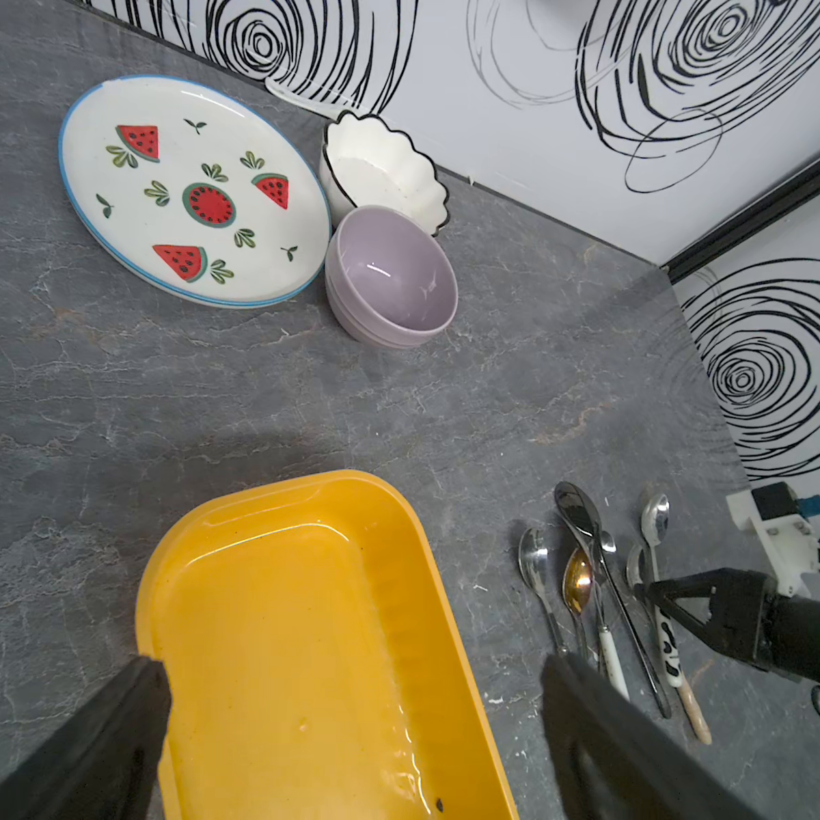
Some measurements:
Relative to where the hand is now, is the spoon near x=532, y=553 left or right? right
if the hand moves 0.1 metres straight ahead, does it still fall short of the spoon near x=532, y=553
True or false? True.
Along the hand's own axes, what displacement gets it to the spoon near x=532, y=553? 0.155 metres right / 0.191 metres down / 0.241 metres forward.
